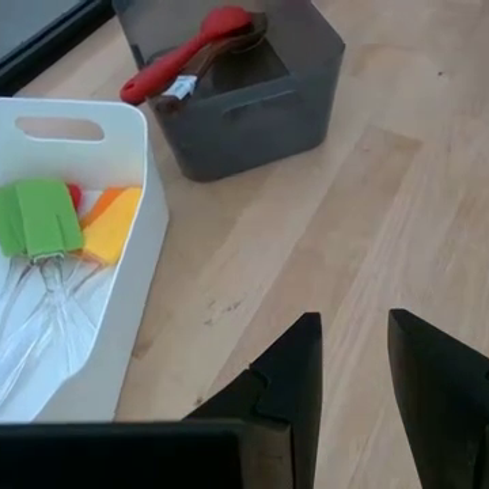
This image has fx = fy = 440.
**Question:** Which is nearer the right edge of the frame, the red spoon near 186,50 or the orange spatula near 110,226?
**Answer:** the red spoon

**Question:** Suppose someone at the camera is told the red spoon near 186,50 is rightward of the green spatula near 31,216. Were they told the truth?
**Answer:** yes

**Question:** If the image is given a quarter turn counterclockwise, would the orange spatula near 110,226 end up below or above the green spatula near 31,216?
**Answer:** above

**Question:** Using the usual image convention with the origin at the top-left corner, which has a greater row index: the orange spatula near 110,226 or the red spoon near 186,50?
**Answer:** the orange spatula

